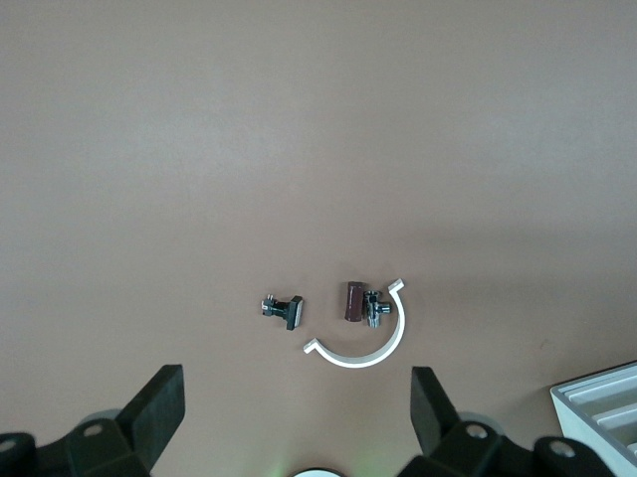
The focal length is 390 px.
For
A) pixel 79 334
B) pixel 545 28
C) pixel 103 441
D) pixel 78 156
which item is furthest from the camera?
pixel 79 334

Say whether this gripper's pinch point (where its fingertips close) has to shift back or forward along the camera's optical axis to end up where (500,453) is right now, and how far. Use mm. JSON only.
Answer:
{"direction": "back", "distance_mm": 66}

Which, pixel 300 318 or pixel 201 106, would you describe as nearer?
pixel 201 106

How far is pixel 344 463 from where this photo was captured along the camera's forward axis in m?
0.698

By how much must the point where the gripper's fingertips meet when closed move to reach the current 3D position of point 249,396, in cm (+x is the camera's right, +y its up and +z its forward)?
(-11.8, -21.0, 51.8)

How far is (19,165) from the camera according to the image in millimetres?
627

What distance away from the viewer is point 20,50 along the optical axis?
23.49 inches

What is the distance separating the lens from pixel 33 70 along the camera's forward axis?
60.1 cm

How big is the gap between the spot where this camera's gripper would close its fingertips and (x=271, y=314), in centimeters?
48.4

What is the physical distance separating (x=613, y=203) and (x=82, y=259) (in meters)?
0.878

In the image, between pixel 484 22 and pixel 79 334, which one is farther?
pixel 79 334

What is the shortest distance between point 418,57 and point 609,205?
0.384 meters

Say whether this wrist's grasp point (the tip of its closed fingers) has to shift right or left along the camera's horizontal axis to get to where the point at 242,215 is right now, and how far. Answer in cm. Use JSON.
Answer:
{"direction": "left", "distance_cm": 11.9}

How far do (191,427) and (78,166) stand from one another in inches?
19.46

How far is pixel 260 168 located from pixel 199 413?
45.1 cm

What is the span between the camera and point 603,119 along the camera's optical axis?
588 millimetres

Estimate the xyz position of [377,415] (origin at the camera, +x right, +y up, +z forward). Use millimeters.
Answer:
(99, -307, 681)

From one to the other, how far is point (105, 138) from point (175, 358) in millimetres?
387

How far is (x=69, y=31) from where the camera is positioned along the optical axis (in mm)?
590

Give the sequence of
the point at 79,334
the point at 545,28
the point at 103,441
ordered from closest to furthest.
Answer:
the point at 103,441, the point at 545,28, the point at 79,334

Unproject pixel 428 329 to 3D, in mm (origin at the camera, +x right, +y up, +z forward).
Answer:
(181, -147, 652)

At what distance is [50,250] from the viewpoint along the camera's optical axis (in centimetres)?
65.0

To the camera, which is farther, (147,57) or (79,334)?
(79,334)

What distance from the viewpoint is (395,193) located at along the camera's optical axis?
0.616 m

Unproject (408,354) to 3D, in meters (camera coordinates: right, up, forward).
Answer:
(0.149, -0.191, 0.660)

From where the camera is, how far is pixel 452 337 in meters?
0.653

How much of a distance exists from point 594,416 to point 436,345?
245 mm
